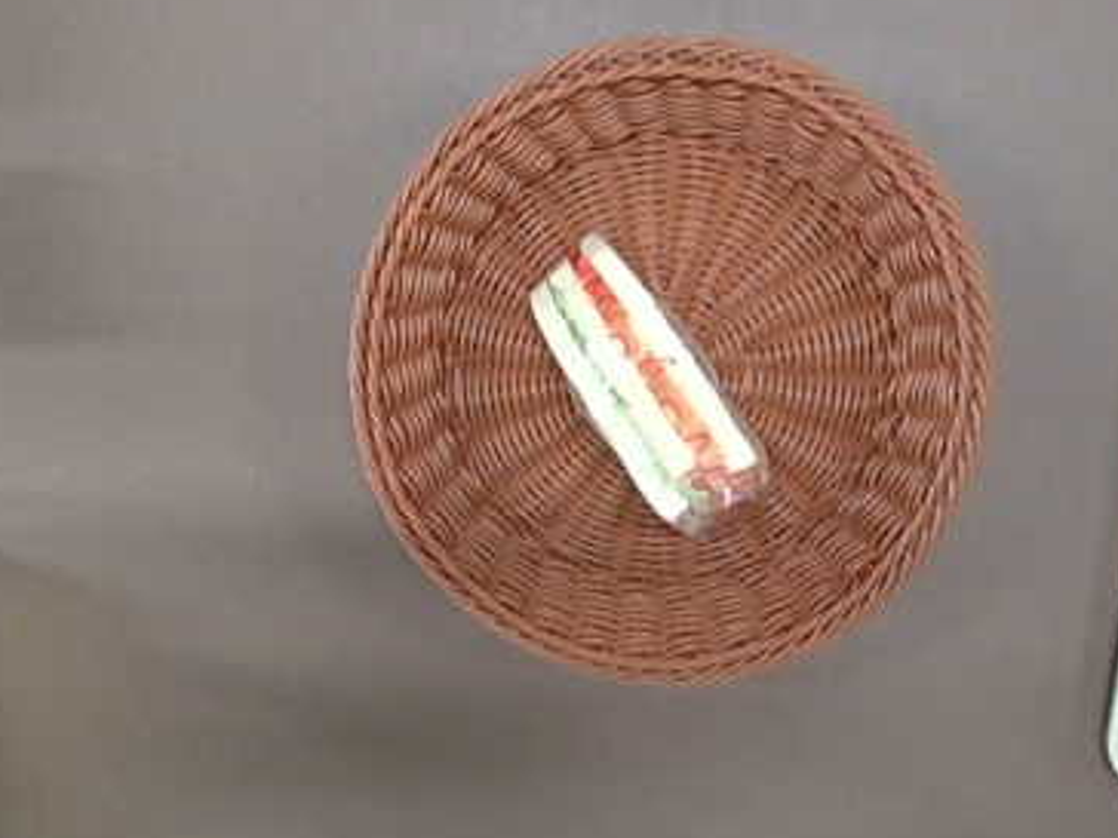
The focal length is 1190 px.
> If the image is split into two equal columns numbered 0 and 1 from the left, which holds the round reddish-brown basket located at (833, 222), column 1 or column 0?
column 1
> If this photo were cut into a left photo and a right photo, which one, left or right, would the round reddish-brown basket located at (833, 222) mostly fit into?
right
